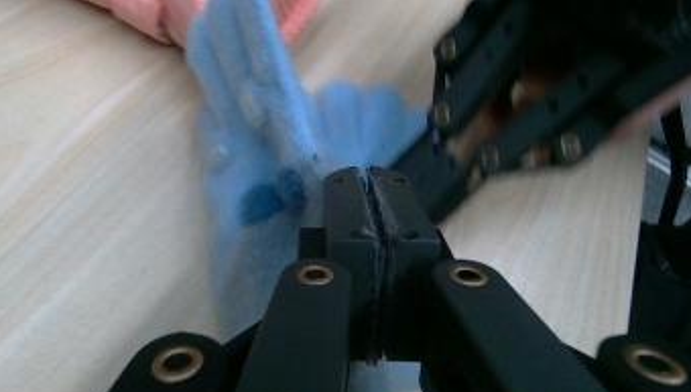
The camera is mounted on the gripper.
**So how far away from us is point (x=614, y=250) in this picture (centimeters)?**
roughly 20.7 centimeters

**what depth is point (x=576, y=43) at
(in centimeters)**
roughly 14.7 centimeters

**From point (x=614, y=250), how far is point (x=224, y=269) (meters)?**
roughly 0.174 meters

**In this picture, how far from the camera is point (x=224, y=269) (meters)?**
roughly 0.144 meters

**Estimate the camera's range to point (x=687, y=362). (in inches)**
roughly 2.3 inches

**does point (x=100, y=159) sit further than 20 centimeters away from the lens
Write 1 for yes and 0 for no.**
0

